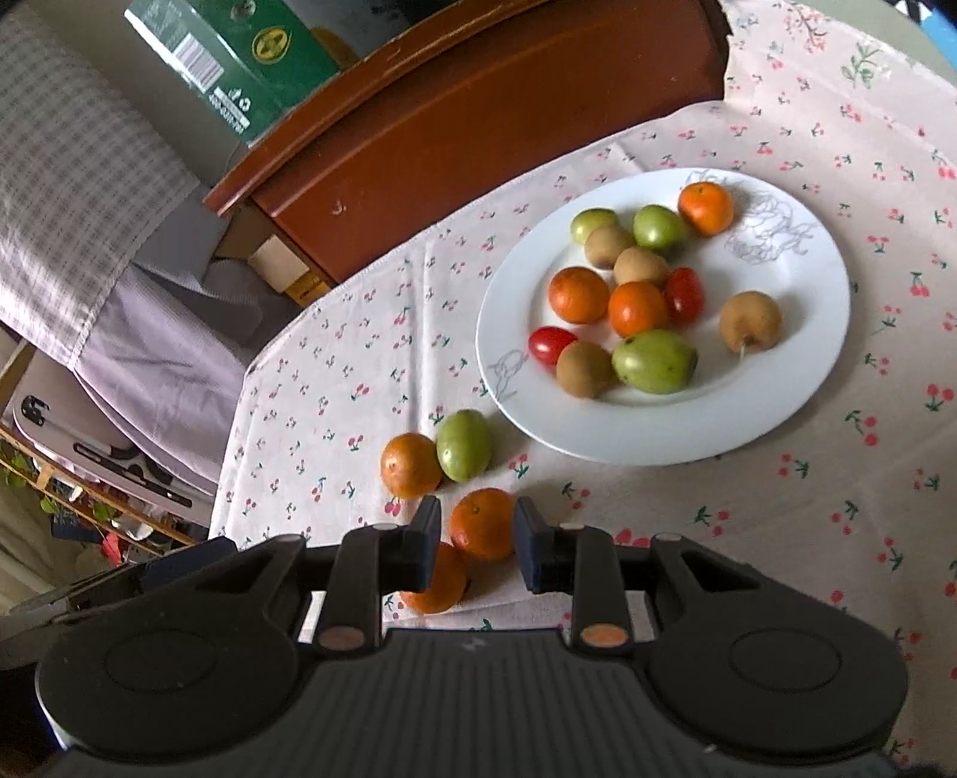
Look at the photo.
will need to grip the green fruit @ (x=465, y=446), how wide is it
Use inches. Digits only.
1.1
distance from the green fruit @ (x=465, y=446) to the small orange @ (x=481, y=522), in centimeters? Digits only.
4.4
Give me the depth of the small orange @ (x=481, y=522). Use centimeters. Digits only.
17.8
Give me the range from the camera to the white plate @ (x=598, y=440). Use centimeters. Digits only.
18.2
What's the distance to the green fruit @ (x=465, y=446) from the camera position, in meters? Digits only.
0.211
